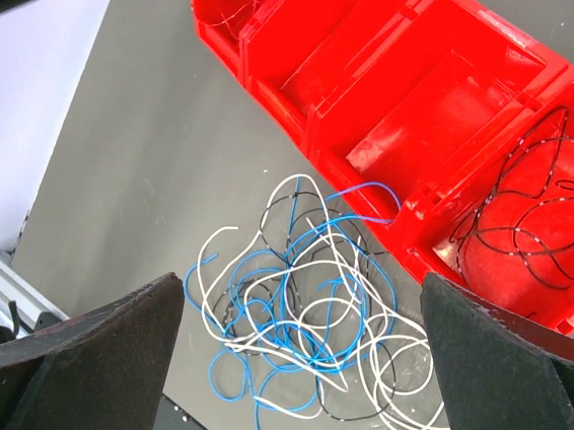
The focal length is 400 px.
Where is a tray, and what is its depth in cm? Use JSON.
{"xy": [392, 91], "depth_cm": 36.3}
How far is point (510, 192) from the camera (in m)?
0.330
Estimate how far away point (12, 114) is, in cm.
63.8
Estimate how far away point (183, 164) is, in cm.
50.3
